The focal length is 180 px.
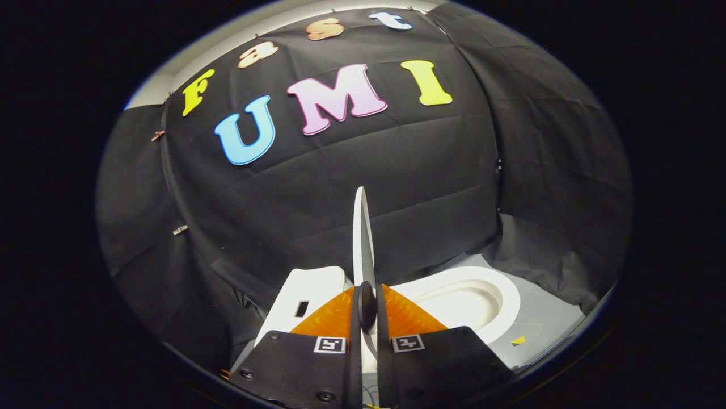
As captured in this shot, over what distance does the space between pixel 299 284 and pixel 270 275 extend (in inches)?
26.51

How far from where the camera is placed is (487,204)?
0.99 metres

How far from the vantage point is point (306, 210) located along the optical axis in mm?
853

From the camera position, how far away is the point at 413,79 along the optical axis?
64.5 cm

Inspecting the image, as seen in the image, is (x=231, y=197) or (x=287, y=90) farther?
(x=231, y=197)

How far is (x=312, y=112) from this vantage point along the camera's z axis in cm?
67.4

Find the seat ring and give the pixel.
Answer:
[499,295]

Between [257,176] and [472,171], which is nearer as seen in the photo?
[257,176]

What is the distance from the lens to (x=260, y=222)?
2.755ft

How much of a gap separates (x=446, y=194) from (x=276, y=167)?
861 mm

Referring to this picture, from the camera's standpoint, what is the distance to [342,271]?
1.890ft

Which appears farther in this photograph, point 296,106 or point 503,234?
point 503,234

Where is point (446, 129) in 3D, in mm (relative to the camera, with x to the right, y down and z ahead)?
(382, -441, 760)

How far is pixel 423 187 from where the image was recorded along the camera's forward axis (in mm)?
874

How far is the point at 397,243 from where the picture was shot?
3.300 ft

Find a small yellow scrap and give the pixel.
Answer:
(518, 340)

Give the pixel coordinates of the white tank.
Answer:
(309,289)

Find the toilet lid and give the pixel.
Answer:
(361, 238)

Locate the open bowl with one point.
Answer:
(462, 304)

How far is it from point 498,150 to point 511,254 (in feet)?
2.85

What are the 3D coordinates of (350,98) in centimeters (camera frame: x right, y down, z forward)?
(-8.0, -55.3, 66.8)

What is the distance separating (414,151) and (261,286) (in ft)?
4.50

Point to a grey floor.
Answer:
[544, 329]
